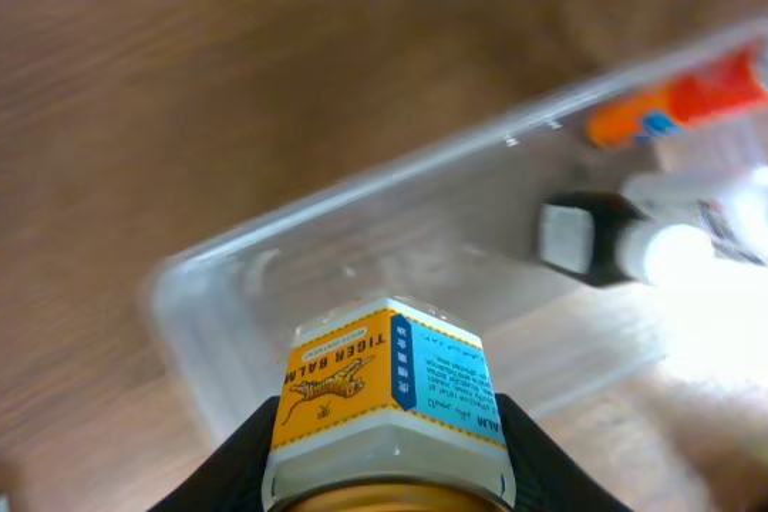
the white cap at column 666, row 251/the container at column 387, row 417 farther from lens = The white cap
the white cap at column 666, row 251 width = 28 millimetres
